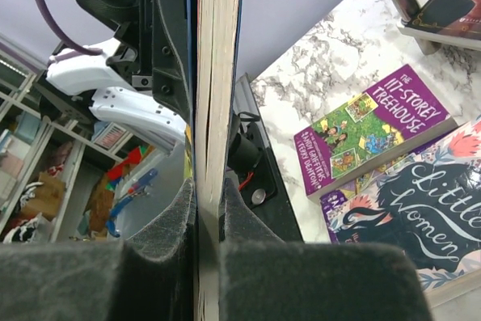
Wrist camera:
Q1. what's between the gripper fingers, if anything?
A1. a book, held edge-on

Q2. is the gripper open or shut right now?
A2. It's nearly closed, with only a thin gap between the fingers.

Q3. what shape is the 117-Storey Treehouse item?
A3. flat rectangular block

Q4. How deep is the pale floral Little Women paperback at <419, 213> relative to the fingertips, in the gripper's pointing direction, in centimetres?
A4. 6.4

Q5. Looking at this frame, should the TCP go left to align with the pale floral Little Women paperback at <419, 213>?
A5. no

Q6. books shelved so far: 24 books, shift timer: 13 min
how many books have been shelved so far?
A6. 24 books

